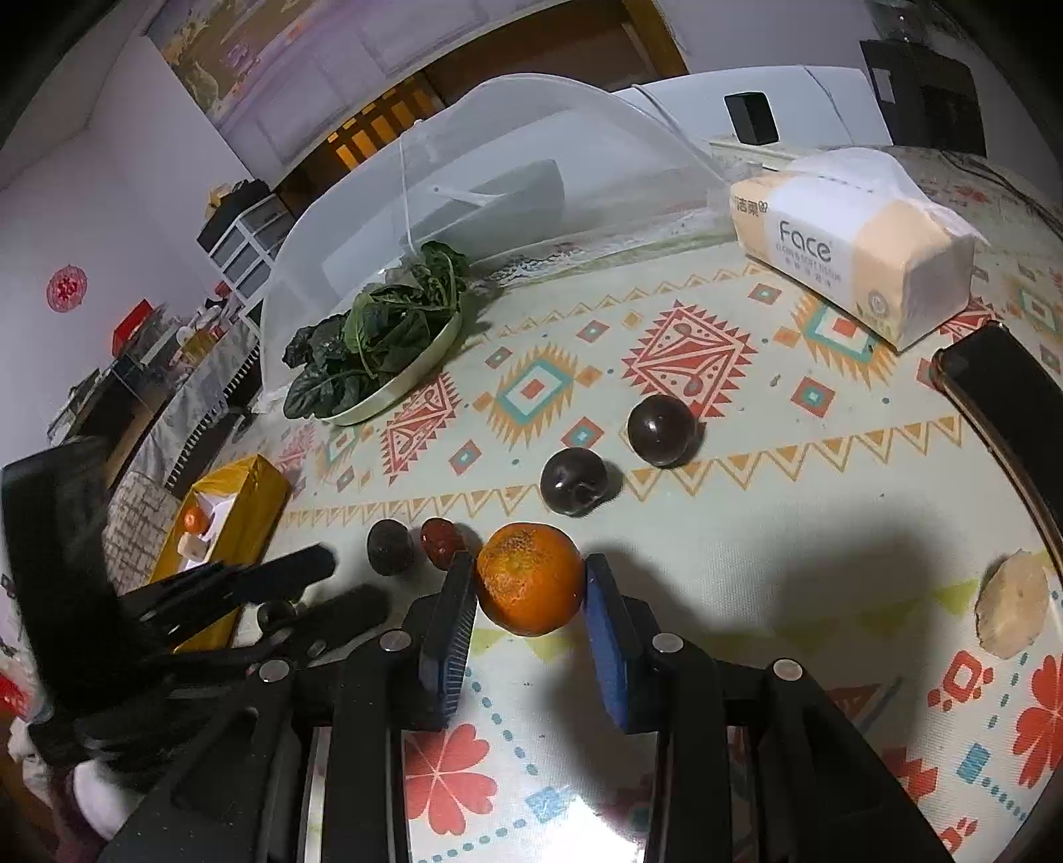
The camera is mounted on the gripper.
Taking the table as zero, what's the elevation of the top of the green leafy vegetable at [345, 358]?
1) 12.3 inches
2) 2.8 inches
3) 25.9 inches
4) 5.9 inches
2)
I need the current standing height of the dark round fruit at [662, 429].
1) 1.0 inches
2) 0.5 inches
1)
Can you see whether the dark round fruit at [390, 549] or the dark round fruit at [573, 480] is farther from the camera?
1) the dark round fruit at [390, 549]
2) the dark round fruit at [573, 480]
1)
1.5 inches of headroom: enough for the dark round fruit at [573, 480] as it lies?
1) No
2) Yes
2)
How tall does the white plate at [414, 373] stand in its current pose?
0.7 inches
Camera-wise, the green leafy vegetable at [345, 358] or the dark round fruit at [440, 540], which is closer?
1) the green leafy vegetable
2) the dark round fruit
2)
